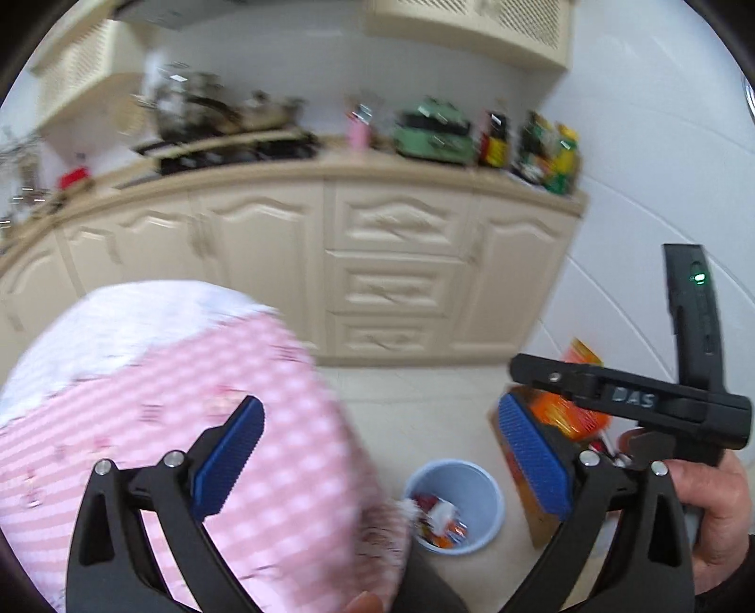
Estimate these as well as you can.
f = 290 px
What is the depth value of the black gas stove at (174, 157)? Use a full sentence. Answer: From where the picture was taken, the black gas stove at (174, 157) is about 71.2 centimetres away.
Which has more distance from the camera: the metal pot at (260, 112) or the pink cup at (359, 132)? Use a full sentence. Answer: Between the pink cup at (359, 132) and the metal pot at (260, 112), the object deeper in the scene is the pink cup.
